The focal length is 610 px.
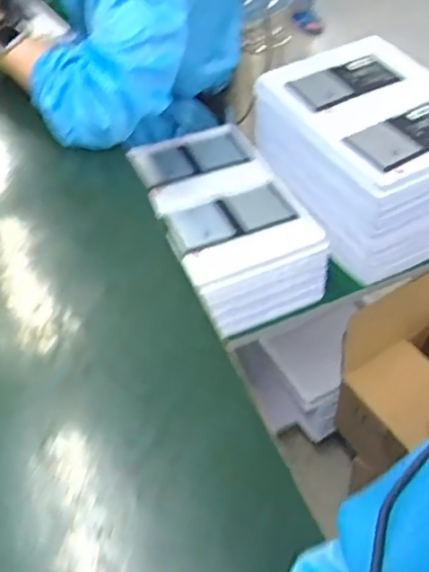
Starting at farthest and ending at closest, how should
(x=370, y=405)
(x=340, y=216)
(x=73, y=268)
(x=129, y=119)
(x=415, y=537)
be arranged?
(x=370, y=405) → (x=340, y=216) → (x=129, y=119) → (x=73, y=268) → (x=415, y=537)

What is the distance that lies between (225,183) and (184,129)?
0.15 meters

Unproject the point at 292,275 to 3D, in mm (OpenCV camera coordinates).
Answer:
(108, -16, 847)

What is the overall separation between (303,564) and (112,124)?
571mm

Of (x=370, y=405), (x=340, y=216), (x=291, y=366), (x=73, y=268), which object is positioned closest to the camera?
(x=73, y=268)

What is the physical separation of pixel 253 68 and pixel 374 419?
1034mm

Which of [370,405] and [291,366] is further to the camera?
[291,366]

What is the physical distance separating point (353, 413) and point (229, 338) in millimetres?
267

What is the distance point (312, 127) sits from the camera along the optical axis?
0.86m

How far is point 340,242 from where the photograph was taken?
2.937 feet

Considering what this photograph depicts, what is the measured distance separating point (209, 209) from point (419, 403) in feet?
1.46

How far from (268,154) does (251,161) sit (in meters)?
0.04

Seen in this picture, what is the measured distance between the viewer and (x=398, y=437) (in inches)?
36.67

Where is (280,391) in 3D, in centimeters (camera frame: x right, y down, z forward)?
(13.3, 20.9, 124.5)

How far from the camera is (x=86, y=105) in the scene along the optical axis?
0.76 metres

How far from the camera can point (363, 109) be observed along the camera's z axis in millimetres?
901

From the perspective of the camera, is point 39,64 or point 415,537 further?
point 39,64

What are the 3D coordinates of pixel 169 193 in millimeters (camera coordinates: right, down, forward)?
(-71, -146, 956)

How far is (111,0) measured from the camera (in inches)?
29.68

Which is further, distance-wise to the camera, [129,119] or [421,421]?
[421,421]

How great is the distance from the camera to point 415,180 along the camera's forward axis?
80.3 cm

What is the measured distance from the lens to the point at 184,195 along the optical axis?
3.129 ft

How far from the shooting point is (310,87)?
927 millimetres
